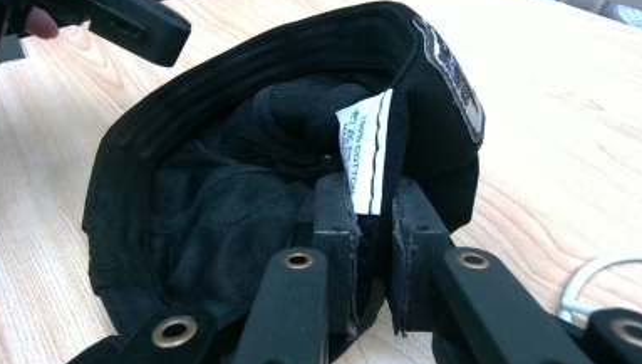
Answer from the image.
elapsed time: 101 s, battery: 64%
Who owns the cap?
I can't tell who owns the cap from the photo.
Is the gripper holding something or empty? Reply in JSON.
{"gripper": "holding something"}
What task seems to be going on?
A gripper seems to be picking up or handling a black cap on a table.
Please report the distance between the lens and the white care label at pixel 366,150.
9.4 centimeters
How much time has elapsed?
101 seconds
